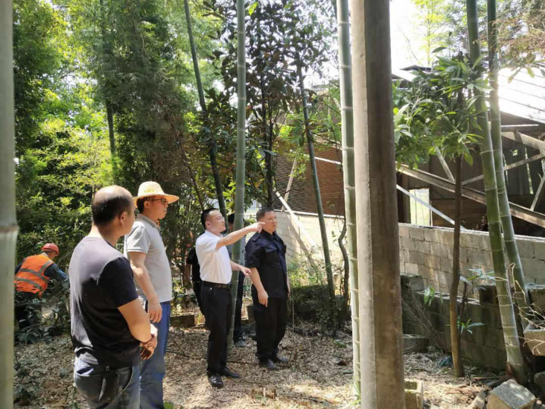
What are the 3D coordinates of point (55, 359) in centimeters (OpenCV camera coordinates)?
(-221, 157, 471)

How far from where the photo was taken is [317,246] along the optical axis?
6816 millimetres

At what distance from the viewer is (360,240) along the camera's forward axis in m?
1.70

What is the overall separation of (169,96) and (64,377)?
3.43 meters

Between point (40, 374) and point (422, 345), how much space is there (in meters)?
3.78

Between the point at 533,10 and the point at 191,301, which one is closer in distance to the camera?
the point at 533,10

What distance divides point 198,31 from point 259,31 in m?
3.34

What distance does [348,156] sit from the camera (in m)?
2.69

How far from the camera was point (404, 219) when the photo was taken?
451 inches

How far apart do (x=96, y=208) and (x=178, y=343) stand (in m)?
3.56

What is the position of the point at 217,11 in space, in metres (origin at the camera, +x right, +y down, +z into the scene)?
(-0.73, -2.55, 6.13)

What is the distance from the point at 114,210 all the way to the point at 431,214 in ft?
34.8

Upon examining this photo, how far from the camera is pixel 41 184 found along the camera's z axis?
419 inches

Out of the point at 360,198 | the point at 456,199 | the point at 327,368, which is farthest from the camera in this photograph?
the point at 327,368

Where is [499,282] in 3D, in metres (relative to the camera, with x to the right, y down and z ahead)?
(1.76, 0.61, 3.61)

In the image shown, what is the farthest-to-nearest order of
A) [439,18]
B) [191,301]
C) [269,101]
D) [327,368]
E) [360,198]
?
[439,18]
[191,301]
[269,101]
[327,368]
[360,198]

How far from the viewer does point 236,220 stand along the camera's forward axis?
439 cm

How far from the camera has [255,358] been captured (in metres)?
4.89

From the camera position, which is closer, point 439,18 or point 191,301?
point 191,301

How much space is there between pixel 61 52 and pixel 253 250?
6.72 m

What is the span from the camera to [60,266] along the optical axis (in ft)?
22.3

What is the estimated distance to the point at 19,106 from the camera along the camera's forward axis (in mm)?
5480

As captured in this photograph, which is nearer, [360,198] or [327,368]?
[360,198]
